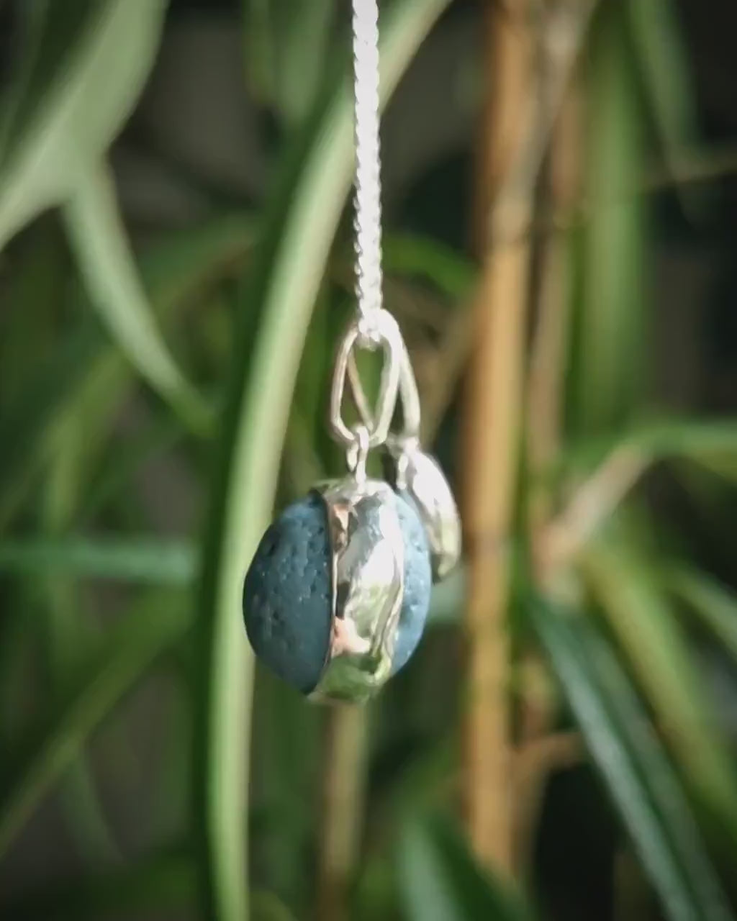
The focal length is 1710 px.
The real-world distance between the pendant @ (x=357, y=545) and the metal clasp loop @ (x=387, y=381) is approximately 13 millimetres.
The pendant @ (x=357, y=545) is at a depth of 111 millimetres.
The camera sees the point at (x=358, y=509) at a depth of 113 millimetres.
